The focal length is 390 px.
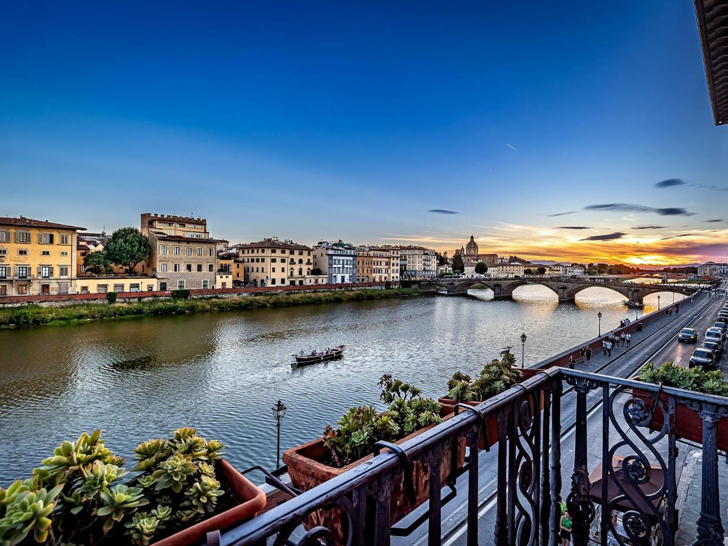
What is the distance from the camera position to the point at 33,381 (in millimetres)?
15577

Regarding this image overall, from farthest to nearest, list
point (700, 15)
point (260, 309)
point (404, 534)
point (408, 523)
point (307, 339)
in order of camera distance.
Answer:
point (260, 309) → point (307, 339) → point (408, 523) → point (700, 15) → point (404, 534)

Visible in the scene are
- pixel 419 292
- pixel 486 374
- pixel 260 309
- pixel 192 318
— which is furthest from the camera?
pixel 419 292

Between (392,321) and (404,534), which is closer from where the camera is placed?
(404,534)

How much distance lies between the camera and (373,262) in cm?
6811

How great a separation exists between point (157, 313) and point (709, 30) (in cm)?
3648

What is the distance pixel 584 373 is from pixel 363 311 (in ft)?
126

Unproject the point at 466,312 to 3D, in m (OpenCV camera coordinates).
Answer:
(10.49, 4.08, 40.23)

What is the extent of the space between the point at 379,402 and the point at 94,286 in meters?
33.1

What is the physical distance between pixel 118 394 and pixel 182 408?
318cm

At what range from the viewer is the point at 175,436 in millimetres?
1541

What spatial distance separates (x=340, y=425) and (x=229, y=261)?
5155 cm

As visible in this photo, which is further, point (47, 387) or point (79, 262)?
point (79, 262)

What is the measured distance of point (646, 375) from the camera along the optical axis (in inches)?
80.2

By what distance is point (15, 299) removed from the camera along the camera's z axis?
2888 cm

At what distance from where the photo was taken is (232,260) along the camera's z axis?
171ft

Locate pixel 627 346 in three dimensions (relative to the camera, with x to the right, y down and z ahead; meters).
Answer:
(14.11, 3.92, 20.96)

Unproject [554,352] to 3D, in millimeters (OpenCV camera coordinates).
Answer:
(10671, 4474, 21948)

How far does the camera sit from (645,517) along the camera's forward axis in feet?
5.53

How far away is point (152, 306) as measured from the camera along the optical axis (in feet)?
110

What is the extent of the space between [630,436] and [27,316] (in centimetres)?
3374

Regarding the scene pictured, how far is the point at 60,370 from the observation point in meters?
17.1

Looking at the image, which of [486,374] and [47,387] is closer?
[486,374]
